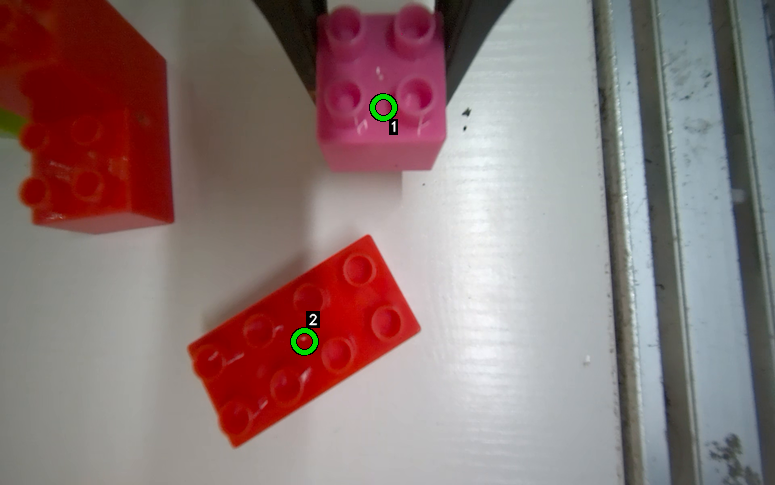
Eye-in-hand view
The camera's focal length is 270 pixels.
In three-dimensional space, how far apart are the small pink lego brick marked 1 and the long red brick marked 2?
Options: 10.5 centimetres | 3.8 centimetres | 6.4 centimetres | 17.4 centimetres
6.4 centimetres
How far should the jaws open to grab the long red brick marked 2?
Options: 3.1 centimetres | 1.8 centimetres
3.1 centimetres
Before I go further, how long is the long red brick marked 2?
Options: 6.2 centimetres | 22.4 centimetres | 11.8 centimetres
6.2 centimetres
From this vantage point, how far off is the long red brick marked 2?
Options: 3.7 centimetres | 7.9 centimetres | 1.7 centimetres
7.9 centimetres
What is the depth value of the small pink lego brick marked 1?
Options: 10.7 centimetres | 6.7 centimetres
6.7 centimetres
